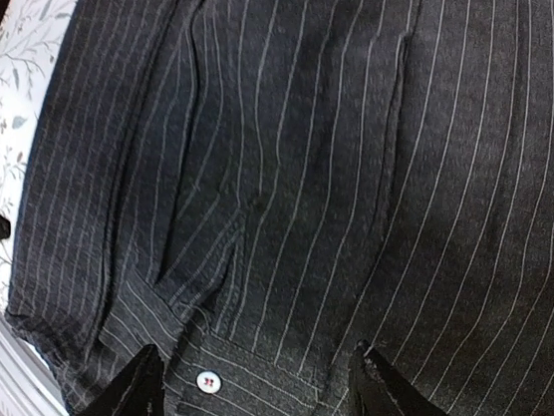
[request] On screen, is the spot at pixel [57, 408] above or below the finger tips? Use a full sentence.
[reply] In the shot, the spot at pixel [57, 408] is below the finger tips.
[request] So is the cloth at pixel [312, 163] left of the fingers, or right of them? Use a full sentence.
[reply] Horizontally, the cloth at pixel [312, 163] is offset from the gripper to the right.
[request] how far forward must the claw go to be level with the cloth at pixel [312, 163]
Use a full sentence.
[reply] Ignoring sideways offset, the cloth at pixel [312, 163] is ahead of the fingertips along the tool axis by 2.5 in.
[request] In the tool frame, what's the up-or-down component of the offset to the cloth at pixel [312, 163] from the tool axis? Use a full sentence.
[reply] The up/down offset of the cloth at pixel [312, 163] from the tool axis, in the gripper's own frame, is 1.5 in up.
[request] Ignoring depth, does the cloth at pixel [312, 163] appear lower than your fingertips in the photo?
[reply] No.
